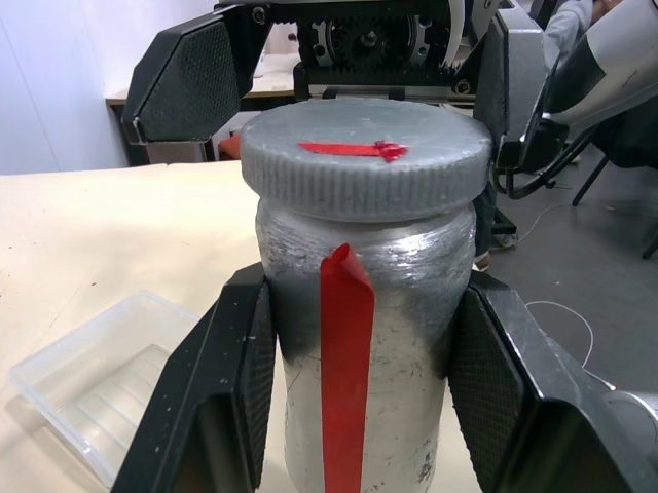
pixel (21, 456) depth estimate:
24.2 centimeters
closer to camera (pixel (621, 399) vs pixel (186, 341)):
pixel (186, 341)
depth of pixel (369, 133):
7.4 centimeters
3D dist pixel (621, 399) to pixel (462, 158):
31.0 centimeters
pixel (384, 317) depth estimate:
7.2 centimeters
